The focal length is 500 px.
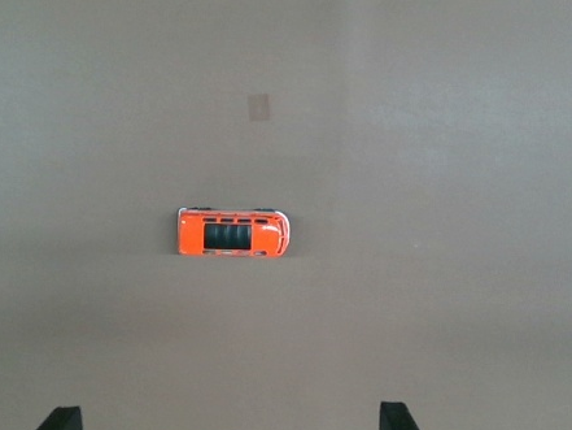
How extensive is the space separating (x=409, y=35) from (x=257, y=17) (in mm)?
171

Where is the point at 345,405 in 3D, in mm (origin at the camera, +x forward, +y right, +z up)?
(611, 72, -233)

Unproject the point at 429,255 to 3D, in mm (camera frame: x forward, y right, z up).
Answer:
(600, 169, -48)

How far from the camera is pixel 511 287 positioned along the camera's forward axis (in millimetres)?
613

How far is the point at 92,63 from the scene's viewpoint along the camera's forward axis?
1.785ft

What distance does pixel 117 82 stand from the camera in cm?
54.9

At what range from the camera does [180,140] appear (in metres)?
0.56

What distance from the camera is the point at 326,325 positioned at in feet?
1.97

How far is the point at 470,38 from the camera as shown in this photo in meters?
0.58

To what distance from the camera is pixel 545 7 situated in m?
0.58

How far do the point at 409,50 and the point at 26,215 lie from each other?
47.0 centimetres

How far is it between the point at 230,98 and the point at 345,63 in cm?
13.5

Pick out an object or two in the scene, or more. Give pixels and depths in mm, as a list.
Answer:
- bus (232, 233): 536 mm

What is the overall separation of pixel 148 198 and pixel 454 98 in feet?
1.20

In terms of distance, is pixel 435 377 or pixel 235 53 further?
pixel 435 377

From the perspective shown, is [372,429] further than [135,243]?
Yes

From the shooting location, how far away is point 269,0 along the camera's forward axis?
0.55 metres
